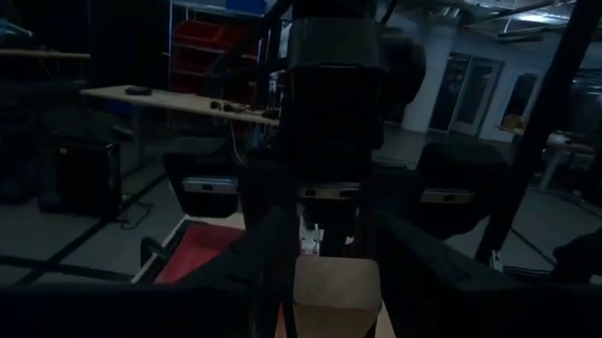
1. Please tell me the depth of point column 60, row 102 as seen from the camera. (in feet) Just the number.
9.2
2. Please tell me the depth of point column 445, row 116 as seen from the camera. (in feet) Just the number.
17.0
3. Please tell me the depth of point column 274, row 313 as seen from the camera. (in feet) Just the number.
0.3
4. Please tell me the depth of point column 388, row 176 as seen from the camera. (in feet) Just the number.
0.5
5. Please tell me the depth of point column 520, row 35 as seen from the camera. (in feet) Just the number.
15.7
